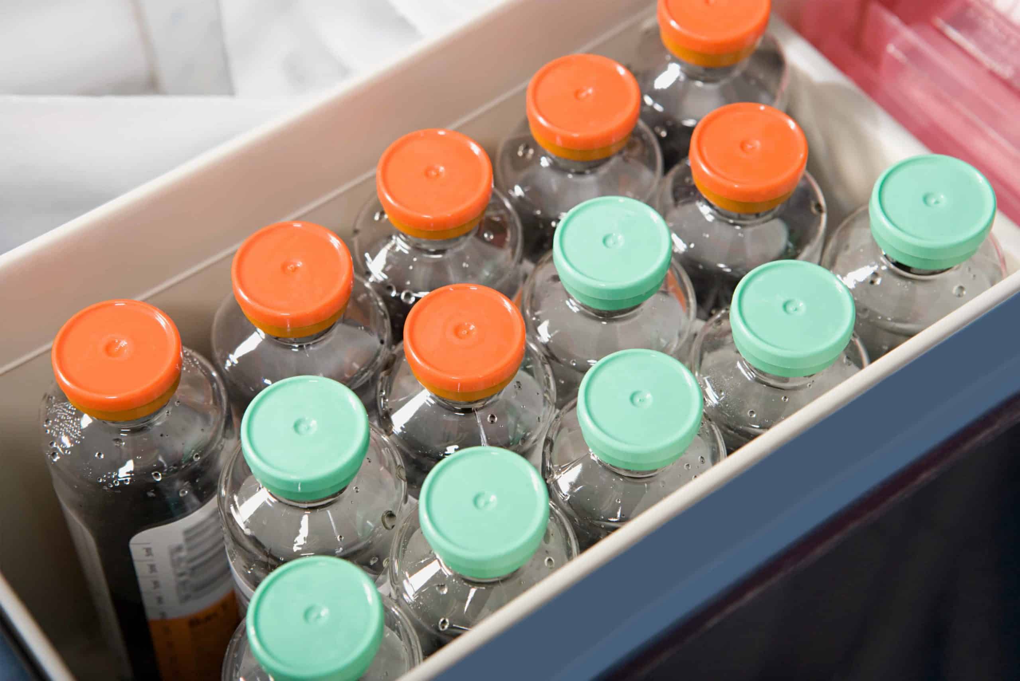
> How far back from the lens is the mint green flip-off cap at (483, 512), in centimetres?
38.3 centimetres
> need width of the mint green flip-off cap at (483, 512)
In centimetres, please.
3.3 centimetres
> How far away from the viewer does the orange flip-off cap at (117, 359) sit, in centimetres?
40.7 centimetres
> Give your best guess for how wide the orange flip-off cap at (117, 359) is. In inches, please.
1.3 inches
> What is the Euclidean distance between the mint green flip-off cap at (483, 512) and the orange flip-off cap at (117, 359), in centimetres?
10.7 centimetres
